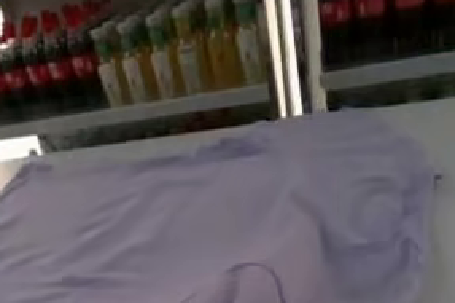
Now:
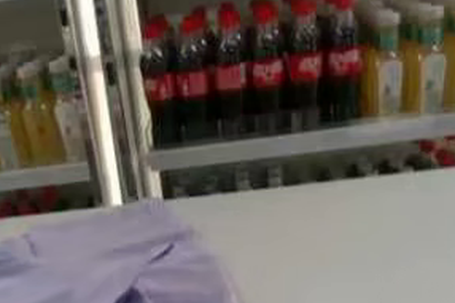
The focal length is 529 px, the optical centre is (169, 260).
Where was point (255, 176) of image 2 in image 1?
[427, 91]
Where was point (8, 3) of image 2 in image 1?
out of view
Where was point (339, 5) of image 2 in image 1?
out of view
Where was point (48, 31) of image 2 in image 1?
out of view
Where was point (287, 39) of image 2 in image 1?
out of view
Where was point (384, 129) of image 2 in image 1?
out of view
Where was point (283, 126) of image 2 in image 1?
out of view
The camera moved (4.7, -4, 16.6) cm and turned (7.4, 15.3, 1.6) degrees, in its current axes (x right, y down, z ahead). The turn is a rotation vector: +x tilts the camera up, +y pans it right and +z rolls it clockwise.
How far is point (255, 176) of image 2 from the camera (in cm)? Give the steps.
Match in image 1: (427, 91)
Lens distortion: small
Without the rotation = (427, 91) rotated by (-7.4, -15.3, -1.6) degrees = (261, 170)
Parallax in x = 261 - 255 = 6 px, too small to triangulate
Depth ≈ 123.5 cm
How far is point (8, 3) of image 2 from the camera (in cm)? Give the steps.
Match in image 1: out of view, so can't triangulate
Depth ≈ 127.6 cm
